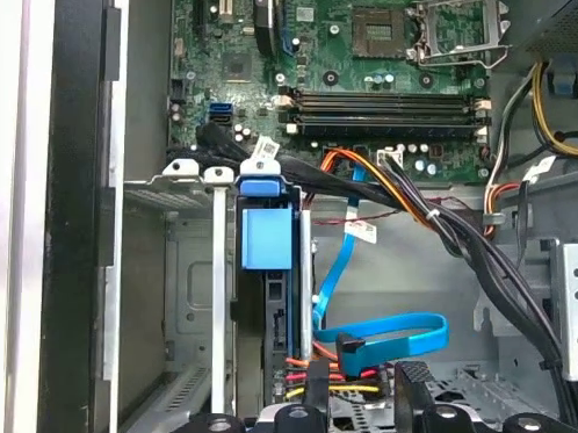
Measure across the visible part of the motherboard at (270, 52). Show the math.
Physical size ~ 21.7 cm
Edge pixels: (172, 52), (454, 52)
Size in the image = 454 - 172 = 282 px
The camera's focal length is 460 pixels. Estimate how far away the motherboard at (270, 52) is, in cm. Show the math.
Depth = focal length * physical size / size in the image = 460 * 21.7 / 282 = 35.4 cm
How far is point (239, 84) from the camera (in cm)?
34.6
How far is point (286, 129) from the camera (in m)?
0.345
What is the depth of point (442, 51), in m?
0.362
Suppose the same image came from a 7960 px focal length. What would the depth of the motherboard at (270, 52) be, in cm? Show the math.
Depth = focal length * physical size / size in the image = 7960 * 21.7 / 282 = 612.5 cm
